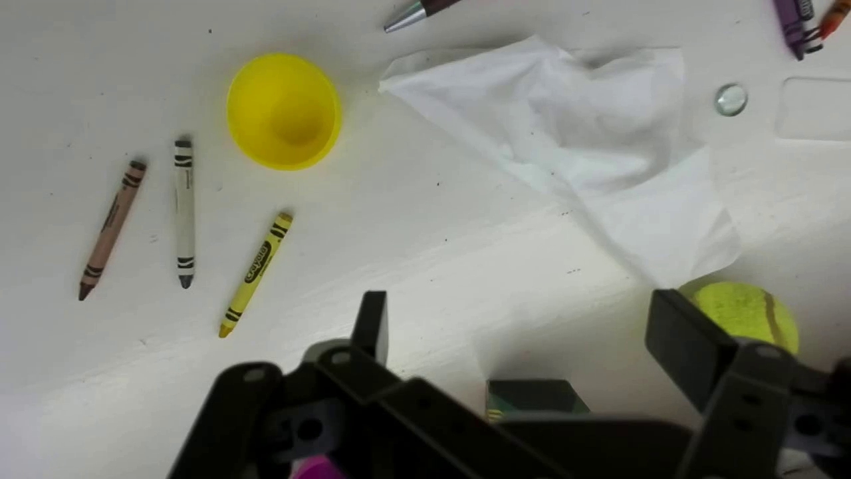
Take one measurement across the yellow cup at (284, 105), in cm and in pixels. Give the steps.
Physical size ≈ 5.9 cm
Endpoints: (284, 54), (284, 169)
Apparent size = 169 − 54 = 115 px
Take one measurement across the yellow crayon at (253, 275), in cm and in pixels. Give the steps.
Physical size ≈ 8.8 cm
Endpoints: (220, 337), (287, 215)
Apparent size = √((287 − 220)² + (337 − 215)²) = 139 px
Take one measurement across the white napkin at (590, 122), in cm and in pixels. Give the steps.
Physical size ≈ 10.2 cm
Endpoints: (542, 191), (640, 51)
Apparent size = √((640 − 542)² + (191 − 51)²) = 171 px
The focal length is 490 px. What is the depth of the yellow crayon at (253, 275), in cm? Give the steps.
Depth = focal length × physical size / apparent size = 490 × 8.8 / 139 = 31.0 cm
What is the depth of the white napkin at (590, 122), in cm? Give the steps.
Depth = focal length × physical size / apparent size = 490 × 10.2 / 171 = 29.2 cm
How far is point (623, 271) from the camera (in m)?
0.318
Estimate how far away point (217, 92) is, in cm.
28.5
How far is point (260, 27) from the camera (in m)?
0.281
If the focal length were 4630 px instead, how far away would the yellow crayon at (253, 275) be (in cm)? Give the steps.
Depth = focal length × physical size / apparent size = 4630 × 8.8 / 139 = 293.1 cm
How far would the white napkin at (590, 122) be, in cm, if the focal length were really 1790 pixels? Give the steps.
Depth = focal length × physical size / apparent size = 1790 × 10.2 / 171 = 106.8 cm
